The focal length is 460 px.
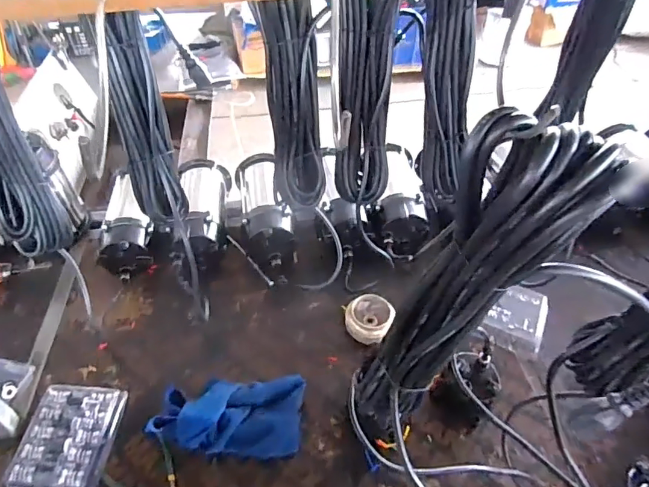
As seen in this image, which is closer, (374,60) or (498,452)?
(374,60)

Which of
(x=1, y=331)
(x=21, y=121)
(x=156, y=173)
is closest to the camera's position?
(x=156, y=173)

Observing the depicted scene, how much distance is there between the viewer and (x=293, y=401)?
0.81 m

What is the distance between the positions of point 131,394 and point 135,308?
188 mm

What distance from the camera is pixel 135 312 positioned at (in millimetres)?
955

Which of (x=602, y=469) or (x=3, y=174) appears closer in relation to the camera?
(x=3, y=174)

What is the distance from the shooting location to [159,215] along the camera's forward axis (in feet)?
2.08

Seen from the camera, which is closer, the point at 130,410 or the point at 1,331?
the point at 130,410

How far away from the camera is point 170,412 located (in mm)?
783

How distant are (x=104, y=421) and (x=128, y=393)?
0.06 m

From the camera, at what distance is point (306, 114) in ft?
1.98

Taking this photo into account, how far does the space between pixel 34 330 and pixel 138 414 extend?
1.125 feet

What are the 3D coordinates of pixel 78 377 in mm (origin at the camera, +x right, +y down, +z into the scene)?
(-461, 246, 857)

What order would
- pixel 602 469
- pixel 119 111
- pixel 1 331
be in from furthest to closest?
pixel 1 331
pixel 602 469
pixel 119 111

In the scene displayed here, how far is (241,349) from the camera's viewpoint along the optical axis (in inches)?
34.40

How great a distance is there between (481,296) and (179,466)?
0.63 metres

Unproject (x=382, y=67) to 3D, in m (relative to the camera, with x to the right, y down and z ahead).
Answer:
(0.072, -0.221, 0.569)

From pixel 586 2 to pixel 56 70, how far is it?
1.69 meters

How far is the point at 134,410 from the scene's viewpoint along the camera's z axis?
82.4 cm

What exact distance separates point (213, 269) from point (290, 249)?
18.6cm

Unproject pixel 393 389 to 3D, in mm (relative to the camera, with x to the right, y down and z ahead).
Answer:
(59, 126, 428)

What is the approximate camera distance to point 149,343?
0.90m

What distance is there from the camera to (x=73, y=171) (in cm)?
151.6
